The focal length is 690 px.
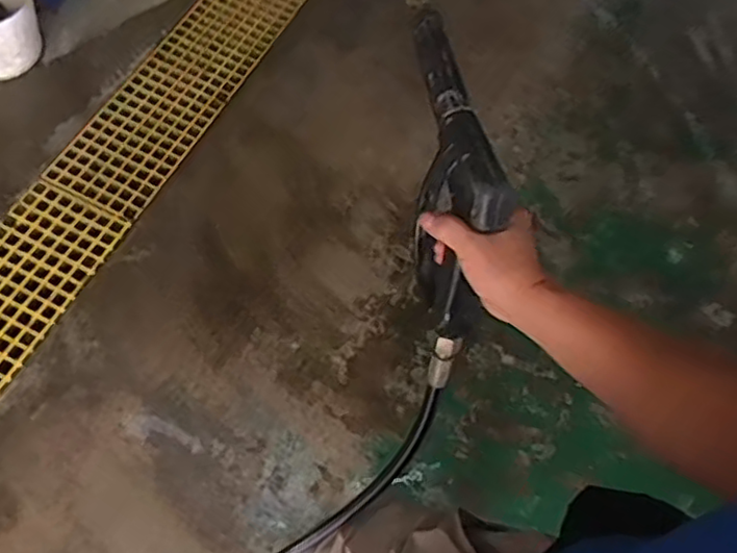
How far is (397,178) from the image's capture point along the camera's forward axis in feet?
5.915

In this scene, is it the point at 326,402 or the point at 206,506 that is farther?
the point at 326,402

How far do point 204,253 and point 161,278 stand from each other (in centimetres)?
12.4

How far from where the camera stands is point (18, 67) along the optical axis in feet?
6.024

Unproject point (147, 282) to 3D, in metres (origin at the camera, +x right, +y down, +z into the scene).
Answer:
(-0.536, 0.015, 1.643)

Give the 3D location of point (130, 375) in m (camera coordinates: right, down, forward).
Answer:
(-0.527, 0.219, 1.502)

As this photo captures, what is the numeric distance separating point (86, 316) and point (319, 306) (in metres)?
0.540

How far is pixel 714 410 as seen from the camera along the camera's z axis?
482 millimetres

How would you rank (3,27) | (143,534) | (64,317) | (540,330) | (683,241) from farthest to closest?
1. (683,241)
2. (3,27)
3. (64,317)
4. (143,534)
5. (540,330)

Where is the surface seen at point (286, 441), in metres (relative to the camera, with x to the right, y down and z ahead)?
(-0.179, 0.358, 1.501)

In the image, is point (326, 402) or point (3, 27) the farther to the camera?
point (3, 27)

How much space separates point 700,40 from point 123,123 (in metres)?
1.953

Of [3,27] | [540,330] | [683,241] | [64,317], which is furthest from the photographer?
[683,241]

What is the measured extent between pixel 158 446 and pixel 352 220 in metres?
0.734

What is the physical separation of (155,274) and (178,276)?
5.5 centimetres

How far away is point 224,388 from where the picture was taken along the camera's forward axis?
150.5 centimetres

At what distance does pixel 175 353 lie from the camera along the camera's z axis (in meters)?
1.543

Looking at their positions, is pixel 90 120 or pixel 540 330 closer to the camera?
pixel 540 330

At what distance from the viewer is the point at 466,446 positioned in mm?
1576

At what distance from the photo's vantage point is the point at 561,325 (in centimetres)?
55.8

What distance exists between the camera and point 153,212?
5.621 ft

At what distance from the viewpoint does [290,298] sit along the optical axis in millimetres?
1675

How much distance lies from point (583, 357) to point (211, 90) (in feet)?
5.360
